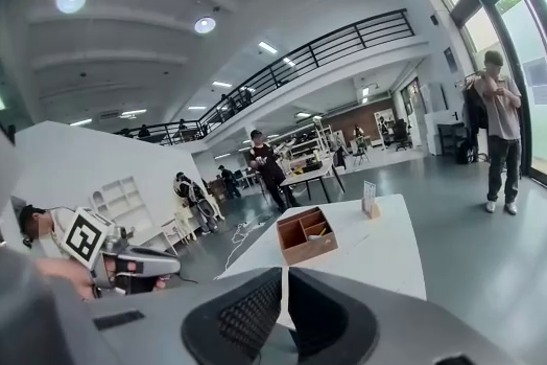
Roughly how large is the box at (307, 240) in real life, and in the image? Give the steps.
Actual span ≈ 17.1 cm
Opposite edges: (297, 214), (313, 257)
Span in pixels = √((313 - 297)² + (257 - 214)²) = 46 px
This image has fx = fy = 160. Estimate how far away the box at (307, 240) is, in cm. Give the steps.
Distance = focal length × actual span / span in pixels = 160 × 17.1 / 46 = 59.5 cm
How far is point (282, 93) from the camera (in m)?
3.771
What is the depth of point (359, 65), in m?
2.860
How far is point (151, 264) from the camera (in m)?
0.186
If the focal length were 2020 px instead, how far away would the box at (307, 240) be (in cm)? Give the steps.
Distance = focal length × actual span / span in pixels = 2020 × 17.1 / 46 = 750.9 cm
